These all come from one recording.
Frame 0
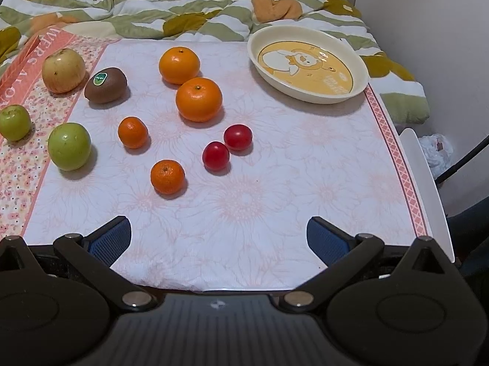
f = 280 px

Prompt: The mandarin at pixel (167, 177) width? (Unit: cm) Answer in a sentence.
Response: The mandarin at pixel (167, 177) is roughly 3.6 centimeters across.

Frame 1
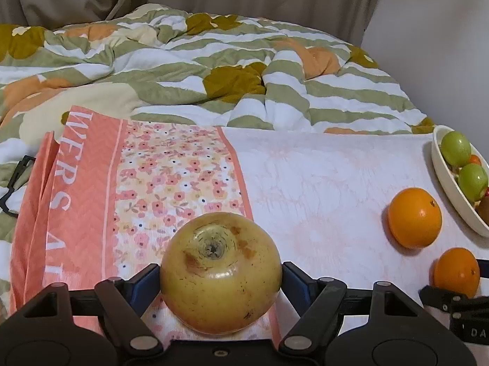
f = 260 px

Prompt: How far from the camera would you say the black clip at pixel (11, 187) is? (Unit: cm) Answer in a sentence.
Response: From the viewpoint of this photo, the black clip at pixel (11, 187) is 41.0 centimeters away.

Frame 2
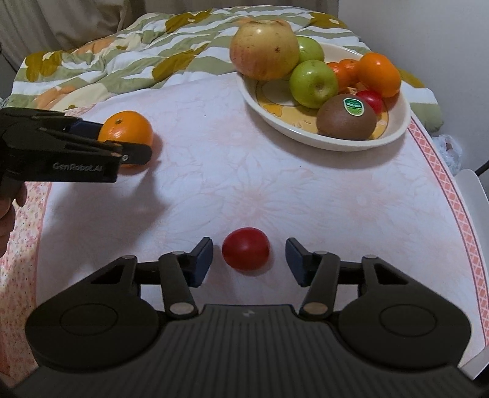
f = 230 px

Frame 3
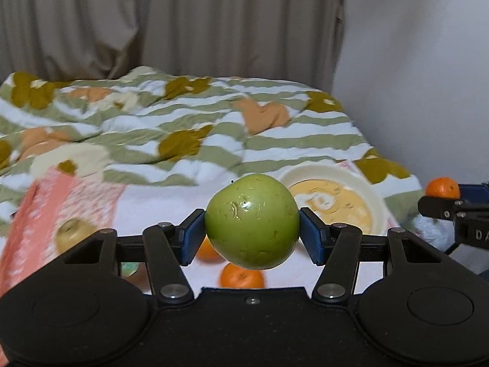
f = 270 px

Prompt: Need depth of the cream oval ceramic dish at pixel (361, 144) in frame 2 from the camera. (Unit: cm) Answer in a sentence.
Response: From the lens, the cream oval ceramic dish at pixel (361, 144) in frame 2 is about 17.3 centimeters away.

